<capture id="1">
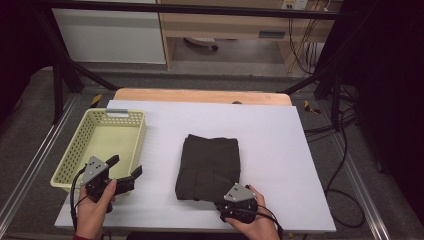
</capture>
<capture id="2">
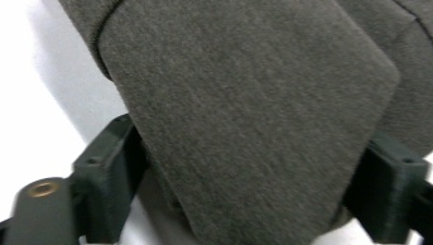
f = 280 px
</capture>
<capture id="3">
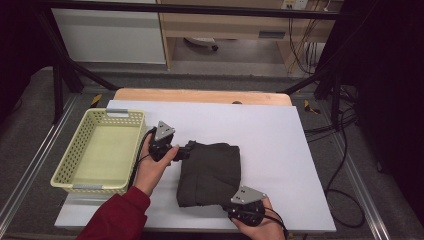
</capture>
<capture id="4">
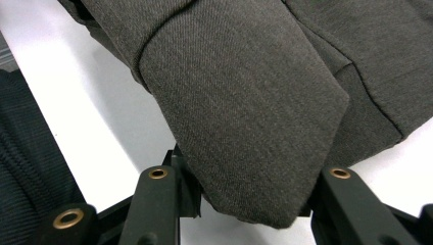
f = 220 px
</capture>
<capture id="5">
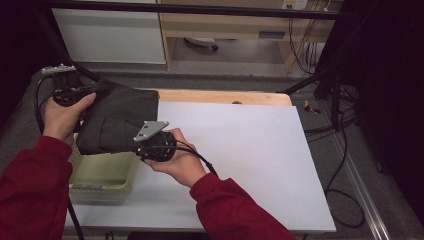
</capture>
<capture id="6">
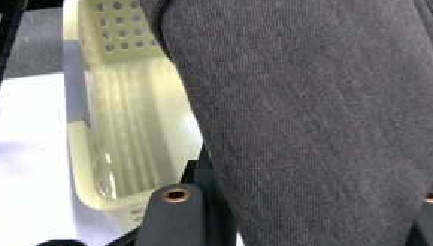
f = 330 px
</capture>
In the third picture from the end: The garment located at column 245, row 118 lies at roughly 6.8 cm from the camera.
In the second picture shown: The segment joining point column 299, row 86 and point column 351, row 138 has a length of 1.8 cm.
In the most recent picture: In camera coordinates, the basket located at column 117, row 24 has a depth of 32.9 cm.
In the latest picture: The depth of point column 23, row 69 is 125.3 cm.
